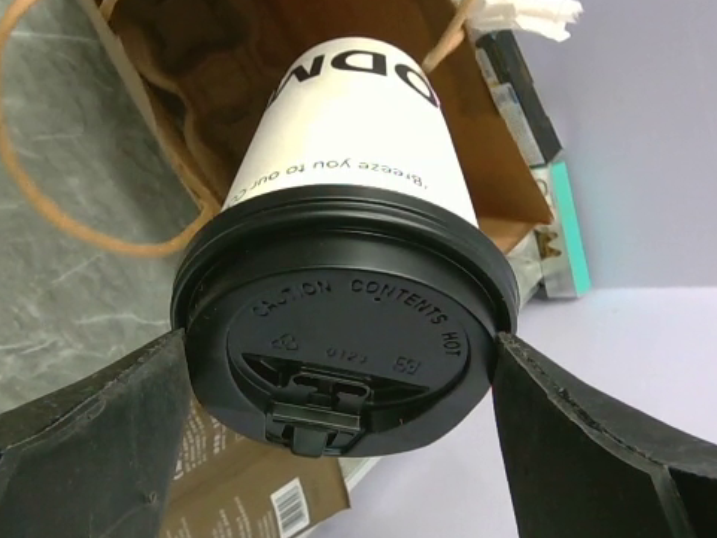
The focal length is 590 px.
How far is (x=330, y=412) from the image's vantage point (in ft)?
0.52

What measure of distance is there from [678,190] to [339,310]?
71.7 centimetres

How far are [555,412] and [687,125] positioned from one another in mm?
708

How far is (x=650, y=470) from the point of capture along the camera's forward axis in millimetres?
66

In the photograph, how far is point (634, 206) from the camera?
76.4 centimetres

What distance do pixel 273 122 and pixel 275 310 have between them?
7.1 cm

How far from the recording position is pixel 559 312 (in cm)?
82.7

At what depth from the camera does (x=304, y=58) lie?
0.20m

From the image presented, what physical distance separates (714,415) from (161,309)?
50.9 cm

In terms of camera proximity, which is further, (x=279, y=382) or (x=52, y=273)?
(x=52, y=273)

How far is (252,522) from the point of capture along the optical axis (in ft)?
1.60

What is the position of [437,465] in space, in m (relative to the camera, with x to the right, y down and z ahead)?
(0.086, 0.214, 0.632)

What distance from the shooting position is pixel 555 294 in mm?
843

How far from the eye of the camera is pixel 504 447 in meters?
0.13

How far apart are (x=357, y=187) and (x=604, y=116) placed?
2.353ft

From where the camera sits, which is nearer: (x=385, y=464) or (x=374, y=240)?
(x=374, y=240)

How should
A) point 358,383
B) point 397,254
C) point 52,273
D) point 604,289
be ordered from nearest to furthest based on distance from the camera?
point 397,254 → point 358,383 → point 52,273 → point 604,289

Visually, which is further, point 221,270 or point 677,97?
point 677,97

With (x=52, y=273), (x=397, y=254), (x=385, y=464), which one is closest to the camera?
(x=397, y=254)

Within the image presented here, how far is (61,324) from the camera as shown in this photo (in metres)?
0.44

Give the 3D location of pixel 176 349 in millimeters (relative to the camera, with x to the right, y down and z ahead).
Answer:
(-42, 19, 134)

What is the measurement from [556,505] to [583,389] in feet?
0.07

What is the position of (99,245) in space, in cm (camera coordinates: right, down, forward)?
(-20.1, -1.8, 45.4)
